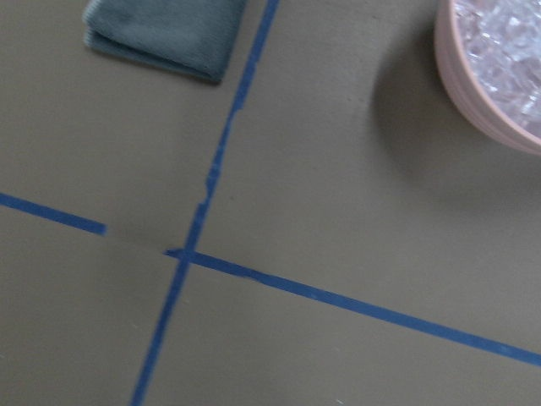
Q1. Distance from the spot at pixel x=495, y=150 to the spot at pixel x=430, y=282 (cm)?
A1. Around 12.6 centimeters, point to point.

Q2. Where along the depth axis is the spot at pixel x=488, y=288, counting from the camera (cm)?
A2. I'd estimate 32.8 centimeters.

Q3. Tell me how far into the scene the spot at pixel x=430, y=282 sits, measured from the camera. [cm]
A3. Around 32.8 centimeters.

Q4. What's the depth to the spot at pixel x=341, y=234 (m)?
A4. The spot at pixel x=341, y=234 sits about 0.329 meters away.

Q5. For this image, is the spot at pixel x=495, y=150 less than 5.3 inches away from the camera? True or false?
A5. false

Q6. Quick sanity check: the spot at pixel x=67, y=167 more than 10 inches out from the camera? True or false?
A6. true

